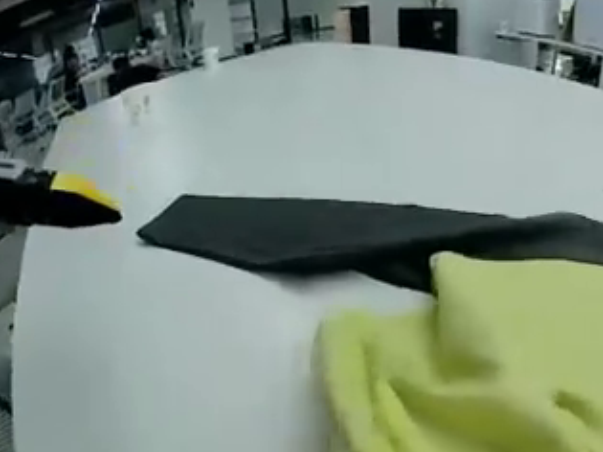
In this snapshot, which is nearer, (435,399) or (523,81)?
(435,399)

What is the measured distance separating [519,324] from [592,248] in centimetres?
13.0

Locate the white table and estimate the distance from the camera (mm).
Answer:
(360, 117), 610 mm

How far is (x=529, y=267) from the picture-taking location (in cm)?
25.6

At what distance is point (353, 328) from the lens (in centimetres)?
22.9

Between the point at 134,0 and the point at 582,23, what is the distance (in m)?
5.541

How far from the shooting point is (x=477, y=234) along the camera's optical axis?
0.284m

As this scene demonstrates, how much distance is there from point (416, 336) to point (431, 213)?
14.4cm

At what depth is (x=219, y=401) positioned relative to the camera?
0.212 meters

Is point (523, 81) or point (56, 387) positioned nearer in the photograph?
point (56, 387)

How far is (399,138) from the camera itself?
514 mm

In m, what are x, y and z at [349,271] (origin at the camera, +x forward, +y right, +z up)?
(0.295, 0.035, -0.033)

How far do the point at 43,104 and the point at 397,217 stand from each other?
5286 millimetres

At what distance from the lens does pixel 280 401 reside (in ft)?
0.676

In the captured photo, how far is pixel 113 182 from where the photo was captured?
55.3 centimetres

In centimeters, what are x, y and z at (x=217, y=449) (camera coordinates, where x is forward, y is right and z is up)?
(18.5, -4.8, -11.4)

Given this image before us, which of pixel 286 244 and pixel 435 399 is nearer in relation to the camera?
pixel 435 399

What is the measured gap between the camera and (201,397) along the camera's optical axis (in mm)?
216

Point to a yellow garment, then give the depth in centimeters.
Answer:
(571, 424), 13.6 centimeters
